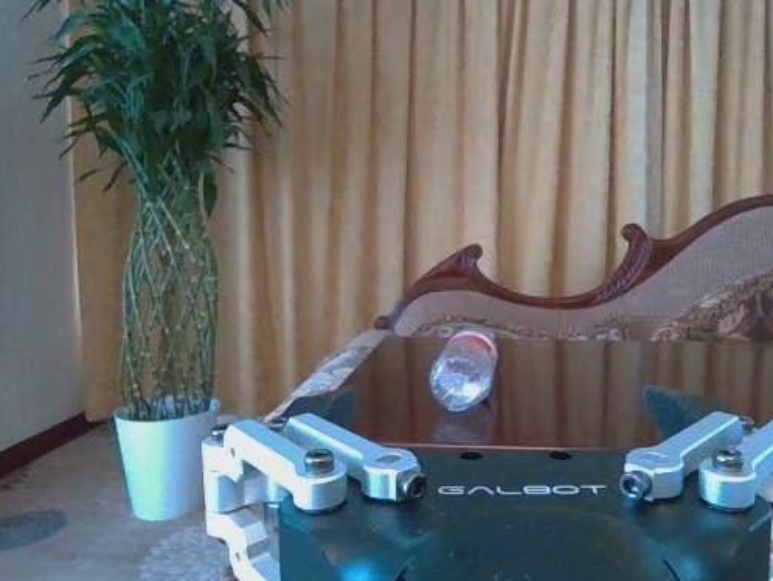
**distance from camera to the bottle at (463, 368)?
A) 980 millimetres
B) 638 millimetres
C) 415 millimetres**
B)

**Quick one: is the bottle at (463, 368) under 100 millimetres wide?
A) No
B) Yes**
B)

